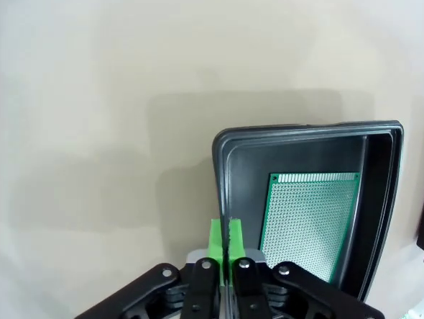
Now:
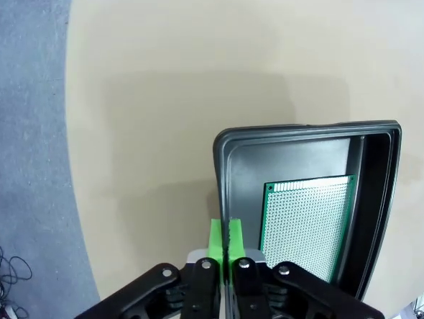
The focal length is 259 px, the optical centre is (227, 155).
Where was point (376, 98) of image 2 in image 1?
[144, 125]
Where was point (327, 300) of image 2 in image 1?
on the gripper
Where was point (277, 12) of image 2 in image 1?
out of view
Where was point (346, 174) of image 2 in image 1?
moved
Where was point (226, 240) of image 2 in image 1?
on the gripper
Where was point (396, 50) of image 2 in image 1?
[208, 22]
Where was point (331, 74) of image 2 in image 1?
[40, 109]
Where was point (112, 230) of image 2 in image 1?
out of view
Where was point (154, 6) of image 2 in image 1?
out of view
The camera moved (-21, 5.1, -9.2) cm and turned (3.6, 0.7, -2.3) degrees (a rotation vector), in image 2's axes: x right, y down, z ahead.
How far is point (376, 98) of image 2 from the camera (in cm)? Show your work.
Same point in image 1: (144, 125)
Lens distortion: too large to triangulate
Depth by eye ≈ 24.0 cm
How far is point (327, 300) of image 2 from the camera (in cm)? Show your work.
Same point in image 1: it moves with the camera, so can't triangulate
Depth by eye ≈ 8.1 cm
